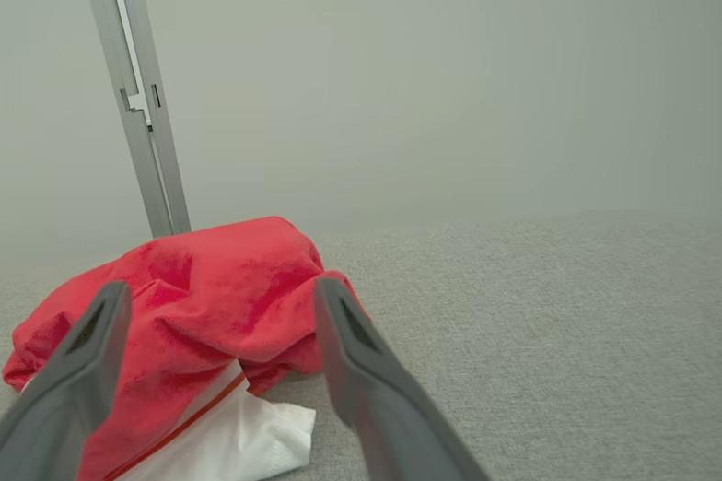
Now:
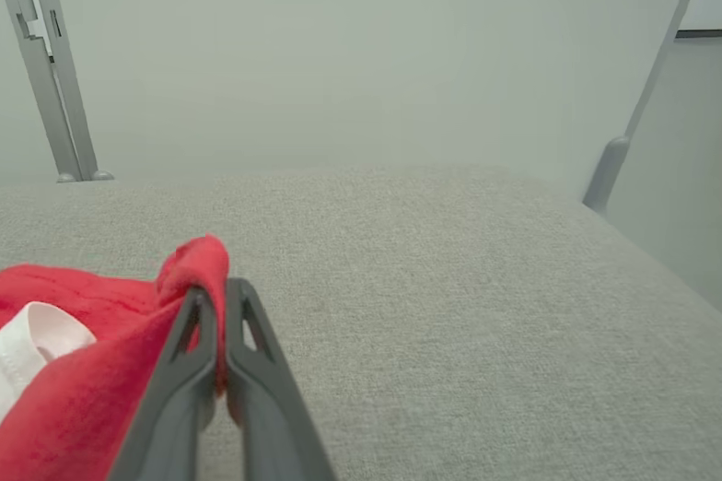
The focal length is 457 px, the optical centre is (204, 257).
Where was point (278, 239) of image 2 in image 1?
[438, 307]
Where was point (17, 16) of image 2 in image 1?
[120, 91]
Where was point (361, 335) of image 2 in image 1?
[587, 429]
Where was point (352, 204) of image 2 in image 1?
[511, 264]
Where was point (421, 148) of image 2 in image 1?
[540, 198]
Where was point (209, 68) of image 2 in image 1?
[306, 128]
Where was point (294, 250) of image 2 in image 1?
[462, 320]
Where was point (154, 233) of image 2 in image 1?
hidden
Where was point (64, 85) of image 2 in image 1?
[161, 153]
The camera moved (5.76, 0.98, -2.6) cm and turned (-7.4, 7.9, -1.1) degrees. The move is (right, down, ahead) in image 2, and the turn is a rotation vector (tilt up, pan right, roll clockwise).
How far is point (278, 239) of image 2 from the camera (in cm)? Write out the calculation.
In image 1: (438, 307)
Lens distortion: small
Corrected for the turn = (438, 307) rotated by (7.4, -7.9, 1.1) degrees = (362, 250)
Disparity in x = 362 - 278 = 84 px
Pixels from centre = 362 - 204 = 158 px
Depth = (focal length * move right - pixels from centre * move ahead) / disparity = (457 * 5.76 - 158 * (-2.6)) / 84 = (2632.32 - (-410.8)) / 84 = 3043.12 / 84 = 36.2 cm
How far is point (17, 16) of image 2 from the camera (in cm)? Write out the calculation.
In image 1: (120, 91)
Lens distortion: small
Corrected for the turn = (120, 91) rotated by (7.4, -7.9, 1.1) degrees = (50, 10)
Disparity in x = 50 - 17 = 33 px
Pixels from centre = 50 - 204 = -154 px
Depth = (focal length * move right - pixels from centre * move ahead) / disparity = (457 * 5.76 - (-154) * (-2.6)) / 33 = (2632.32 - 400.4) / 33 = 2231.92 / 33 = 67.6 cm
